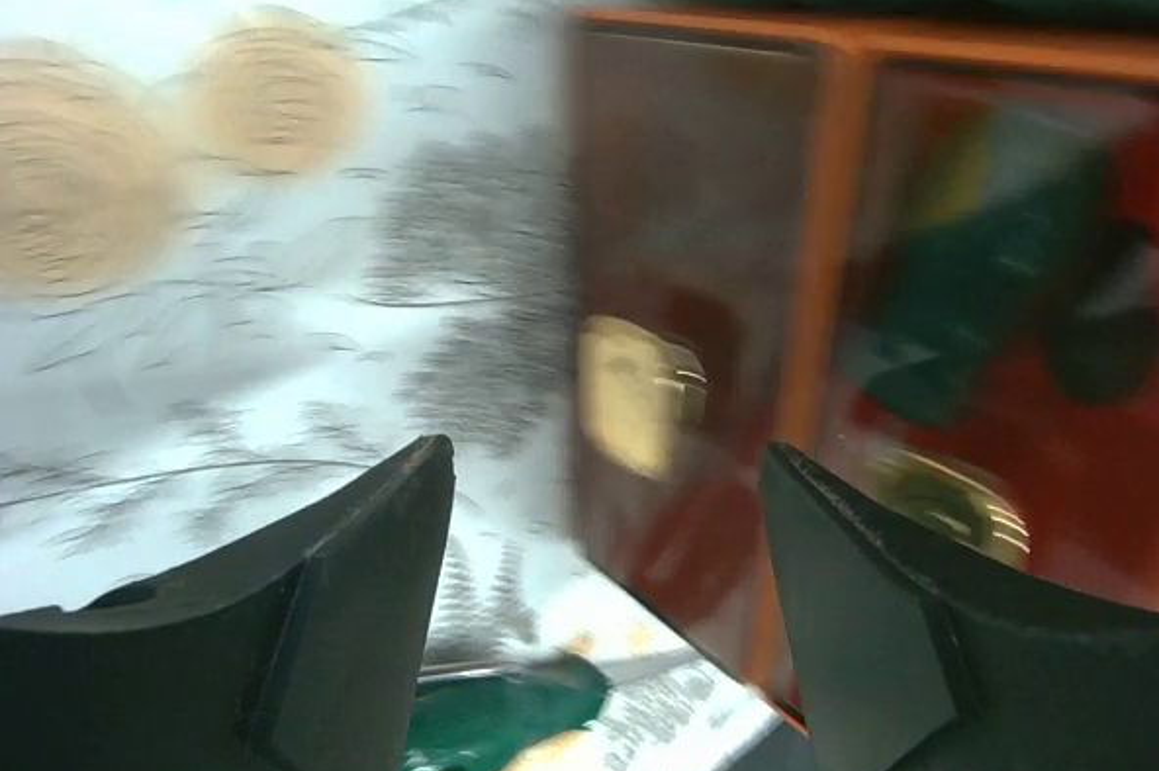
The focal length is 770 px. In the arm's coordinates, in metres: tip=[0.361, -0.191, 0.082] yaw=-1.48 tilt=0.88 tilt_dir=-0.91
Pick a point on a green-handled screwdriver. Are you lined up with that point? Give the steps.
Green-handled screwdriver: at (480, 713)
Going straight down, the gripper lands at: (429, 361)
Gap right in the picture ≈ -0.007 m, ignoring height (the point only appears right of the landing spot because of the viewpoint)
Gap up in the picture ≈ -0.102 m
Picture right, in the arm's axes = (cos(yaw), sin(yaw)) = (cos(-1.48), sin(-1.48)) = (0.091, -0.996)
Picture up, in the arm's axes = (-sin(yaw), cos(yaw)) = (0.996, 0.091)
Move = gap right * picture right + gap up * picture up = -0.007 * (0.091, -0.996) + (-0.102) * (0.996, 0.091) = (-0.102, -0.002) m
New position = tip + move = (0.361, -0.191) + (-0.102, -0.002) = (0.259, -0.193) m
Distance to move = sqrt((-0.102)^2 + (-0.002)^2) = 0.102 m
Lined up (within 0.02 m)? 0.102 >= 0.02, so no
